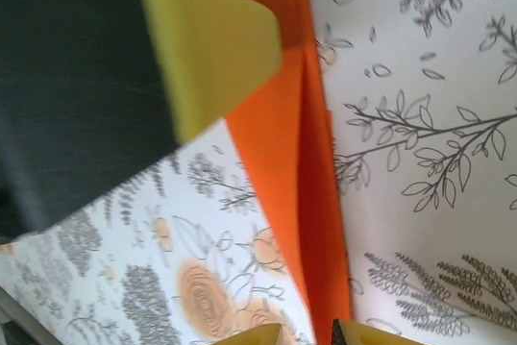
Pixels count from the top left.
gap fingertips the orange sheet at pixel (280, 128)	6.5 cm
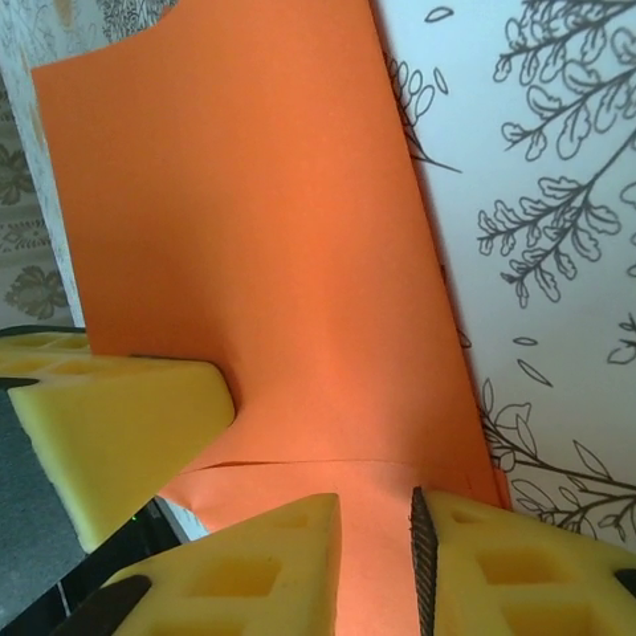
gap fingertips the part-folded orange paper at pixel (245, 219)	6.3 cm
